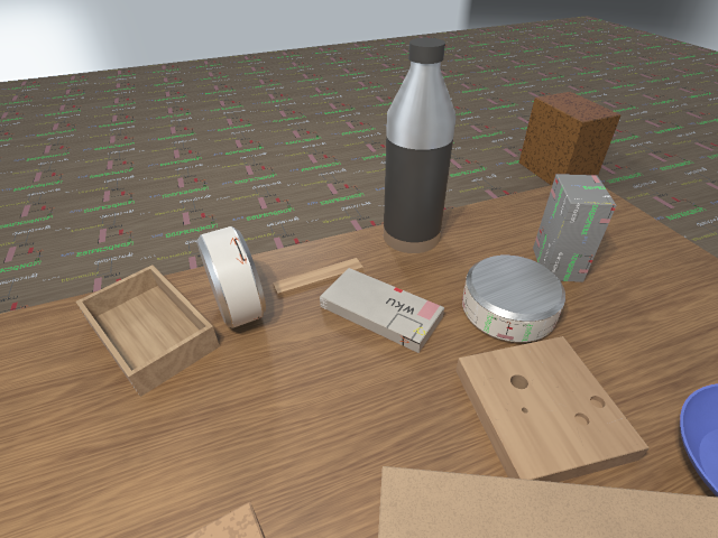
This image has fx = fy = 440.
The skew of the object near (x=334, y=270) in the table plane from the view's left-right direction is 25°.
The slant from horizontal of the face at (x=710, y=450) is 0°.
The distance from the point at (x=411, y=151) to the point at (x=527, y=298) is 0.17 meters.
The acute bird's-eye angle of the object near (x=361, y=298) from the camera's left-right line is 33°.
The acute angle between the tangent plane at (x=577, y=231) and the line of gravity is 0°.
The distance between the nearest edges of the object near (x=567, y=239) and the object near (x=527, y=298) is 0.02 meters.
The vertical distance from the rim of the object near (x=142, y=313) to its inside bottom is 0.02 meters.
